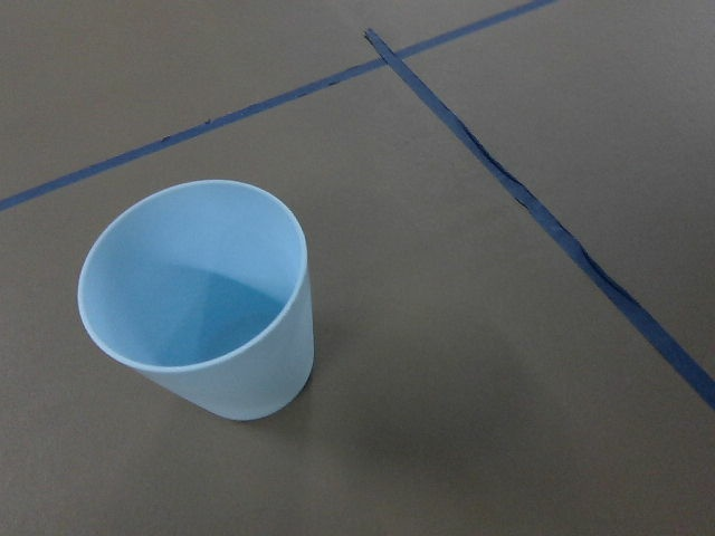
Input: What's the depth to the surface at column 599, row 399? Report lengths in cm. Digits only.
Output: 22.1
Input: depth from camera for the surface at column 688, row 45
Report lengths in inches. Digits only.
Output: 13.7
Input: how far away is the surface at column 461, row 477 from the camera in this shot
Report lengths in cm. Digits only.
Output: 20.9
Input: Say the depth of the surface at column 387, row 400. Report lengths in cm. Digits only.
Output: 22.9
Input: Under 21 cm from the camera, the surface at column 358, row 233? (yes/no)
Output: No.
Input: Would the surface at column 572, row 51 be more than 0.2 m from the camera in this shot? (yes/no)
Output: Yes.
